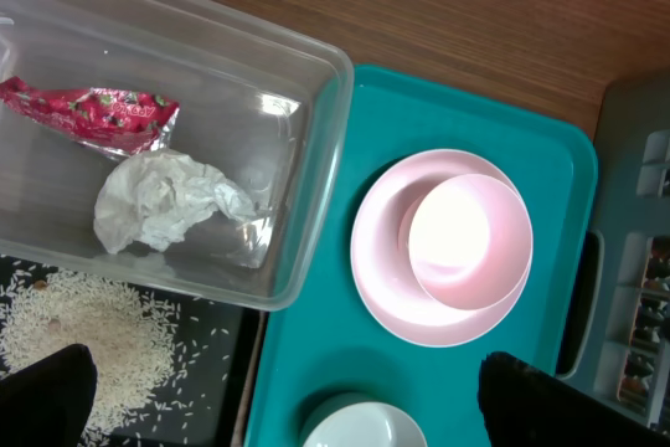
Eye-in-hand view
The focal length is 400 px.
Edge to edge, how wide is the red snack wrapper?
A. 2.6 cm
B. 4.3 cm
B
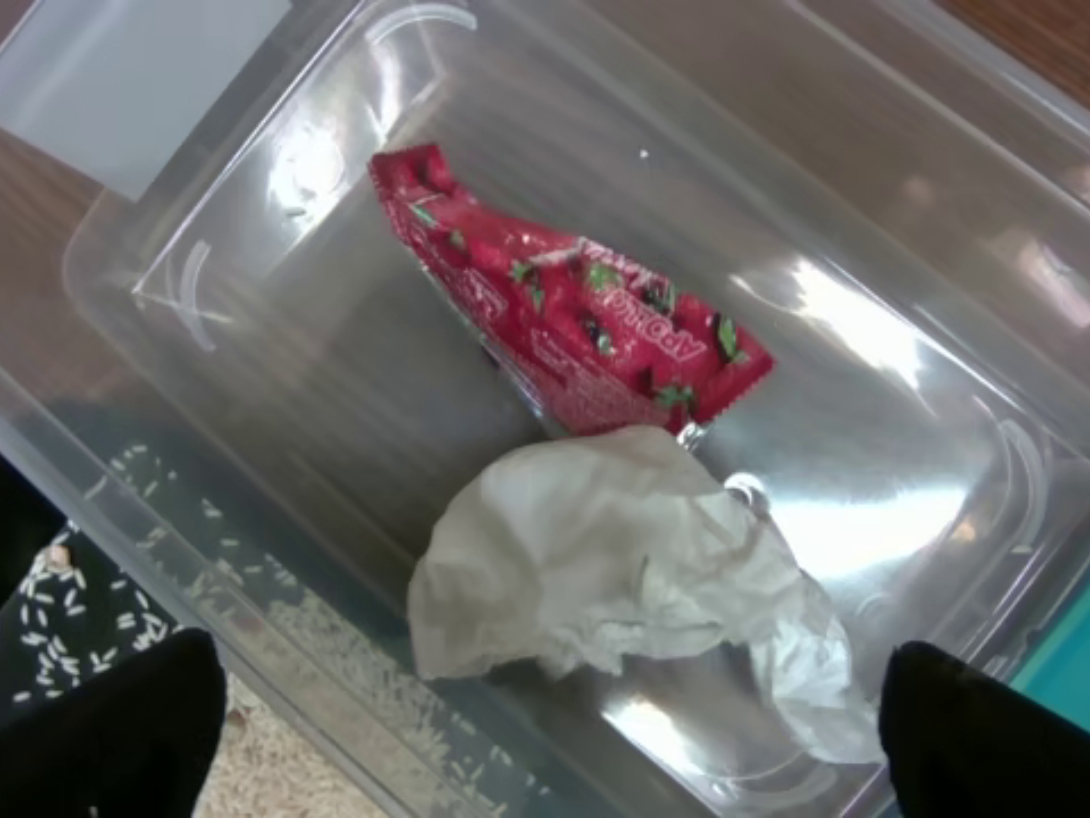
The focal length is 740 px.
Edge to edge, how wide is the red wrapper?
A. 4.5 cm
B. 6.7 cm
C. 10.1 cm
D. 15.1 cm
A
